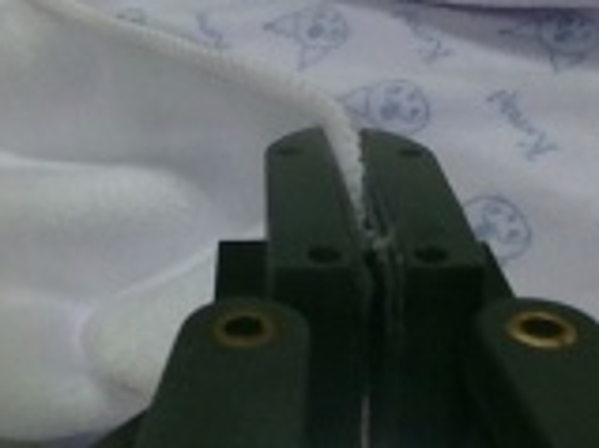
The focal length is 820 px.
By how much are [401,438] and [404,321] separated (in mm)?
12

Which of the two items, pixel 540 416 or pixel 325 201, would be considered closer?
pixel 540 416

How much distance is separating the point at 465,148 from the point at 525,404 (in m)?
0.179

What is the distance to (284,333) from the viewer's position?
7.1 cm

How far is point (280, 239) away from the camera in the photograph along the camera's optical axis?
3.29 inches

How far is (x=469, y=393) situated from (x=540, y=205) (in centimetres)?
14.8

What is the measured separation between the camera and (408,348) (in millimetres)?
80

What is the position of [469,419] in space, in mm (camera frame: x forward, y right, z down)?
(80, 16, 18)

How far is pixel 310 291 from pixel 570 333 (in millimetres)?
24

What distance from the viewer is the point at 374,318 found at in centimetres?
8.6

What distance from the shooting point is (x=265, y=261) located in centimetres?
8.9

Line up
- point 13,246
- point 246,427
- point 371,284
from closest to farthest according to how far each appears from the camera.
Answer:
point 246,427
point 371,284
point 13,246

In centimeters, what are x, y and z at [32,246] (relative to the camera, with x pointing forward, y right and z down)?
(19.8, -6.5, 0.5)

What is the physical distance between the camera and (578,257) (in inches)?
8.15

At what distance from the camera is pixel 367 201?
97 millimetres

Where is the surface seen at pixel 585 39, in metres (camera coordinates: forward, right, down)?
(0.246, 0.087, -0.056)

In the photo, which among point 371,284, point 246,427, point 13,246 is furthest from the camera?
point 13,246

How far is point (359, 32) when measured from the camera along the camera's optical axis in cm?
27.6

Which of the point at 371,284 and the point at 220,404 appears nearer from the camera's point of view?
the point at 220,404

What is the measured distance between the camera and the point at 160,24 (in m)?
0.308

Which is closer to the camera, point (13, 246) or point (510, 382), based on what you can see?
point (510, 382)

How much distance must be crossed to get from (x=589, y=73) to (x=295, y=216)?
0.589 feet

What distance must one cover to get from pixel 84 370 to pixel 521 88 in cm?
14.7
